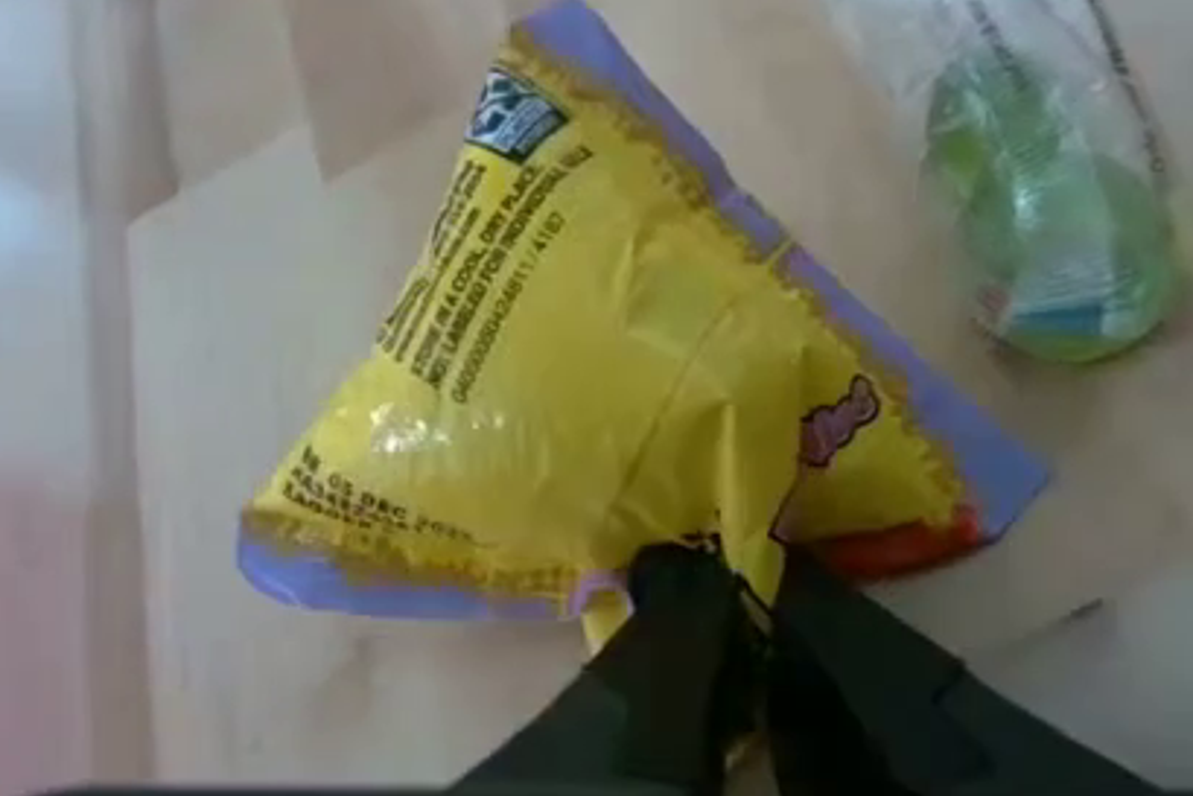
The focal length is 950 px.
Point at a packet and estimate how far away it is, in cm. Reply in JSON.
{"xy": [628, 389], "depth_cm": 9.2}
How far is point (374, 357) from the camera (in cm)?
10.2
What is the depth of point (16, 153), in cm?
19.6
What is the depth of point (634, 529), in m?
0.095
